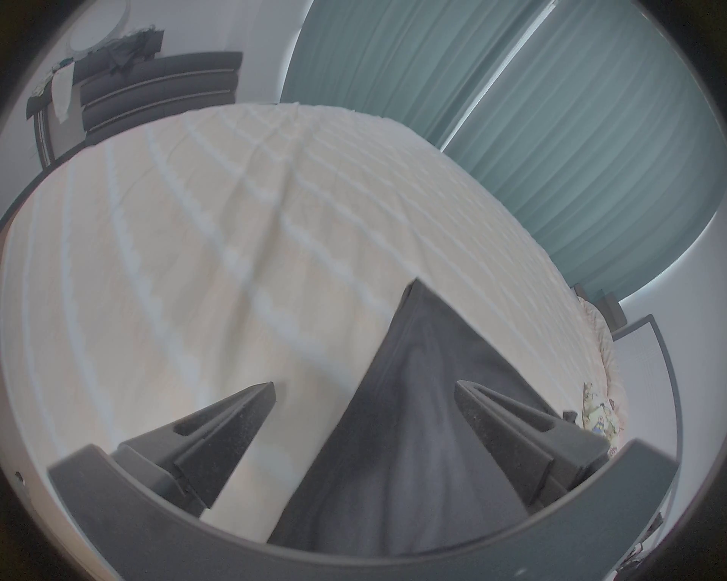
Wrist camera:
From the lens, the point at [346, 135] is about 405 millimeters away.
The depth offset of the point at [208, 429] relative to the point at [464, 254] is -272 millimeters.
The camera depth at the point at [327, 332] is 153 millimeters.
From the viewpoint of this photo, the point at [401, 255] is 239 millimeters away.
